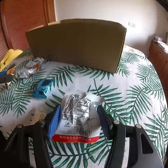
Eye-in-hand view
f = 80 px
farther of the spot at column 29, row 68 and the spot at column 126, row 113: spot at column 29, row 68
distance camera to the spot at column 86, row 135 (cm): 8.8
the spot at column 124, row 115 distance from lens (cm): 12.6
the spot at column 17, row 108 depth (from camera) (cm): 12.7
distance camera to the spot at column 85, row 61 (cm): 20.1
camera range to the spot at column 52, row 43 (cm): 18.6
